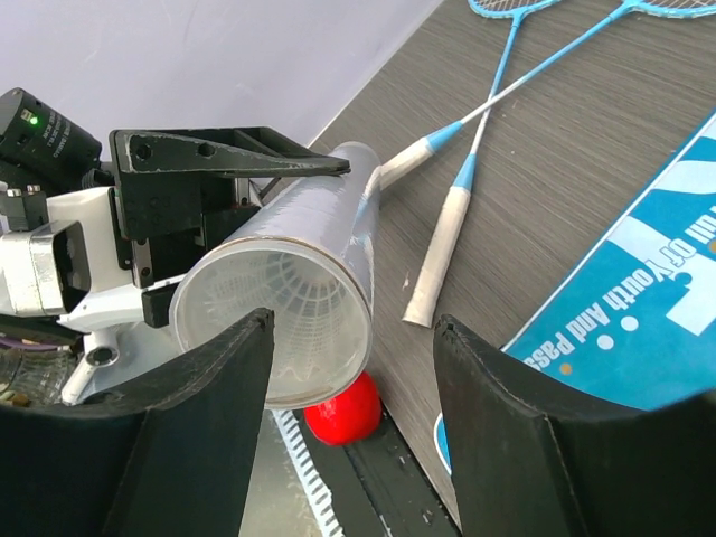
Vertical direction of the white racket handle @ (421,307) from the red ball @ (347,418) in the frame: up
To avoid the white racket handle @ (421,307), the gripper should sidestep left.
